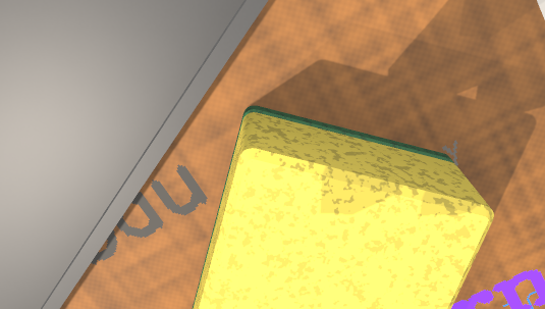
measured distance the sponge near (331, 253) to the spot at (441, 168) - 4.1 centimetres
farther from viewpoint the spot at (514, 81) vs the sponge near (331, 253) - The spot at (514, 81)
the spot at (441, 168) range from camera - 16.5 centimetres
